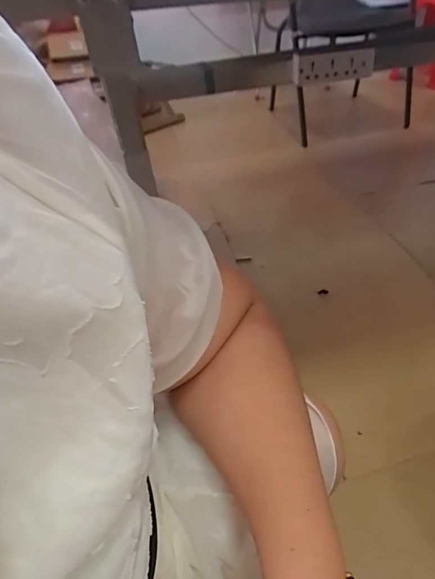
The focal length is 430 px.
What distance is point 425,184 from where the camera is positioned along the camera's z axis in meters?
1.53

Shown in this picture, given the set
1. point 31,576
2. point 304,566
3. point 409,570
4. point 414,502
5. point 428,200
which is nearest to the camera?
point 31,576

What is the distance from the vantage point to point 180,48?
148.6 centimetres

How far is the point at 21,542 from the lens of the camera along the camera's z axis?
0.16 metres

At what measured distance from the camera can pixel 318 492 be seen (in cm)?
25.8

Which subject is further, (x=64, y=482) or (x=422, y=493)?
(x=422, y=493)

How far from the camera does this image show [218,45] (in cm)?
141.3

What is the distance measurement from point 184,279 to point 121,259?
3.81 inches

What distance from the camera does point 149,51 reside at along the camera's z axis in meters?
1.55

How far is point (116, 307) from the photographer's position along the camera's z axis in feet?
0.59

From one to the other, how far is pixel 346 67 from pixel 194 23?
672mm

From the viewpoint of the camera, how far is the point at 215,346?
1.072 feet

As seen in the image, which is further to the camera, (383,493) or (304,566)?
(383,493)

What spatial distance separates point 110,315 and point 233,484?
16.1 centimetres

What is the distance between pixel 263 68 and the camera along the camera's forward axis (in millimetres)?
916

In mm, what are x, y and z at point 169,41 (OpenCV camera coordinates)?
(-127, -728, 1489)

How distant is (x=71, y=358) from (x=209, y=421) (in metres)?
0.15

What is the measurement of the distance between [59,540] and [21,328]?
0.276 ft

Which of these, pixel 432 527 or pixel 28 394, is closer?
pixel 28 394

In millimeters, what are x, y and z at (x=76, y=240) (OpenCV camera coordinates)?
(-53, -15, 178)

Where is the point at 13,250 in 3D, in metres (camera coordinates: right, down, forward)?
(-0.071, -0.011, 0.167)

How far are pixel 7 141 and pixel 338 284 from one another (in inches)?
41.28

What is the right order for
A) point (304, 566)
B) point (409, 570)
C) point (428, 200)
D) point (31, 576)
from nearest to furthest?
1. point (31, 576)
2. point (304, 566)
3. point (409, 570)
4. point (428, 200)
